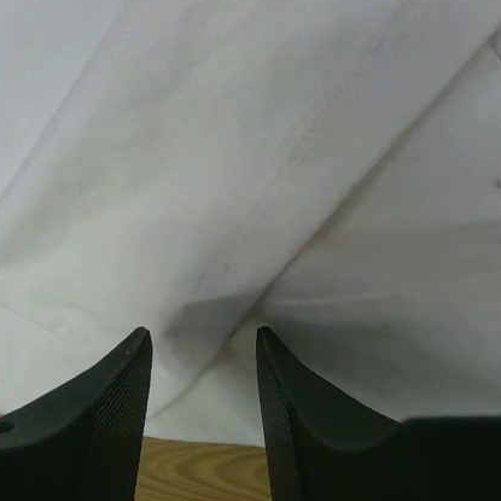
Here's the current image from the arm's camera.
**is the white cloth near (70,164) more right than the gripper fingers
Return a boolean.**
false

**What is the projected distance from the fingertips to the white cloth along the approach direction? Reply in plain English.**
The white cloth: 1.8 inches.

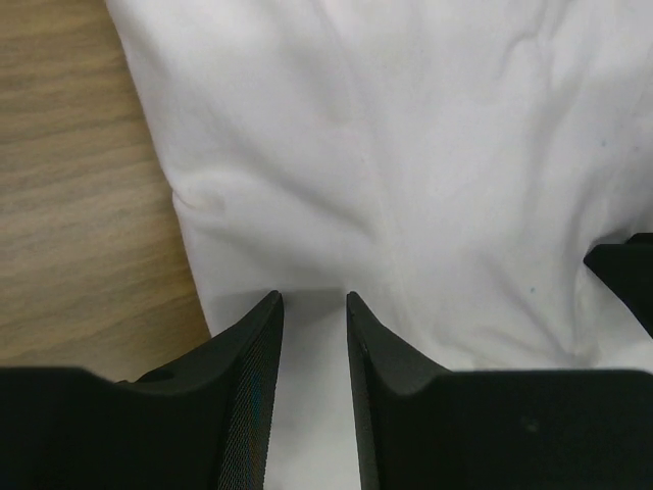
**is the white cloth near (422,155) more right than the gripper fingers
Return a boolean.**
true

**What is the projected distance from the fingertips to the white cloth along the approach direction? Reply in plain English.**
The white cloth: 2.0 inches.

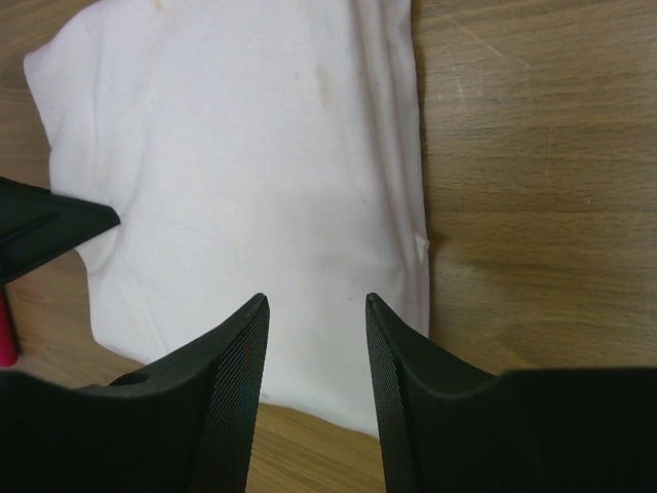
**is the white t-shirt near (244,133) more right than the gripper fingers
Return a boolean.**
false

**What is the projected distance from the fingertips to the white t-shirt along the approach direction? Reply in plain English.**
The white t-shirt: 3.1 inches.

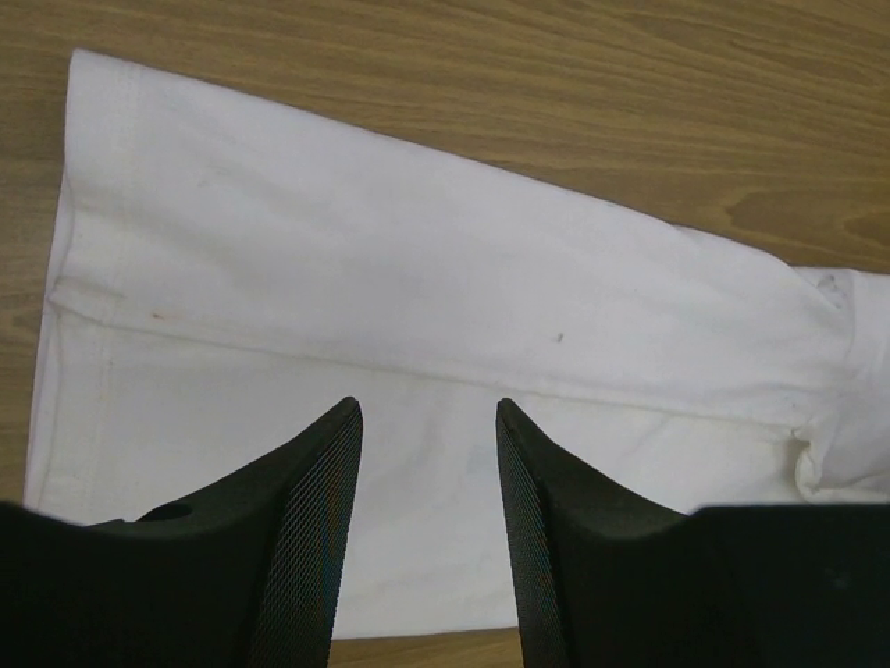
**is the white cloth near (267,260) more right than the gripper fingers
Return a boolean.**
false

**What is the projected distance from the fingertips to the white cloth along the approach direction? Reply in plain English.**
The white cloth: 3.9 inches.

